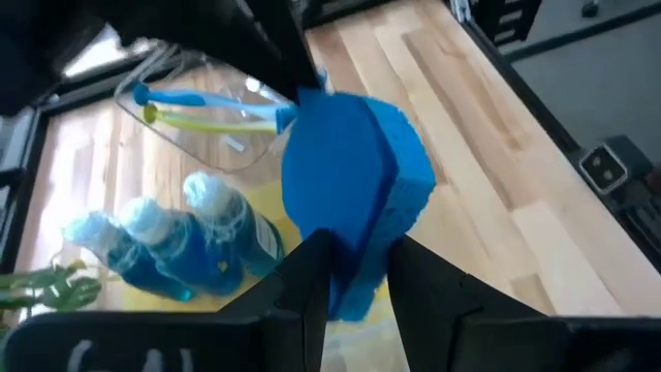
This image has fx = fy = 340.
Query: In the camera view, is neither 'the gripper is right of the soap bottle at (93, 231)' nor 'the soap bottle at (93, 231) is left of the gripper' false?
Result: yes
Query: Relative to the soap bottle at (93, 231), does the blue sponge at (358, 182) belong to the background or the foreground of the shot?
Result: the foreground
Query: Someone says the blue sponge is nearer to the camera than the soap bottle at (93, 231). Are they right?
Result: yes
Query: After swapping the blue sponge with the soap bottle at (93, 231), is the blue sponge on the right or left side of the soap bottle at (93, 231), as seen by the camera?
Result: left
